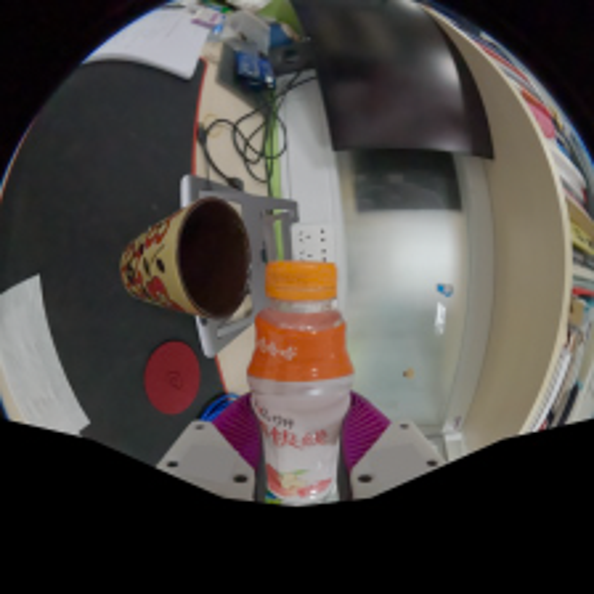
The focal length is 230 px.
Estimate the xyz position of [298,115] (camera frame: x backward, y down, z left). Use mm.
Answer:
(-389, -392, 0)

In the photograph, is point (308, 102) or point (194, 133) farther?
point (308, 102)

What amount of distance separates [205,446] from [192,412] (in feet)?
0.69

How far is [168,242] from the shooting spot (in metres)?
0.12

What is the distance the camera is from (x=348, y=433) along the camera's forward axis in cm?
9.1

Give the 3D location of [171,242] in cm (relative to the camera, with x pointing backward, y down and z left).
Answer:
(-11.8, -3.1, 7.4)

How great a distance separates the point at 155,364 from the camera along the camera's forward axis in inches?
7.78

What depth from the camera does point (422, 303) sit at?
0.42 metres

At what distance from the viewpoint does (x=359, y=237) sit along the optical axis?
441 millimetres

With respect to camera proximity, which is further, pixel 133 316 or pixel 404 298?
pixel 404 298

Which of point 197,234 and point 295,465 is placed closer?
point 295,465

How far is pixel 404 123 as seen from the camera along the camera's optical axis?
27.9 centimetres

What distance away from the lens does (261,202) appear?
1.069ft

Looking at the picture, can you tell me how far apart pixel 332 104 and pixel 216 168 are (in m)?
0.24

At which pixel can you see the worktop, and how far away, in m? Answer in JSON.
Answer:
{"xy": [399, 293], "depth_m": 0.438}

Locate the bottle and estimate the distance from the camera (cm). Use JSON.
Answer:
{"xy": [300, 385], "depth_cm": 9.4}

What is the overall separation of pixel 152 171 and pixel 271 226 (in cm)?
21.8

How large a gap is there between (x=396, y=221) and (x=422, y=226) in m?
0.06

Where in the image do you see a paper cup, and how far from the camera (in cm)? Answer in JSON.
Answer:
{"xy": [192, 261], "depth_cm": 21.2}

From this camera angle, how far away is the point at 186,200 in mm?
234
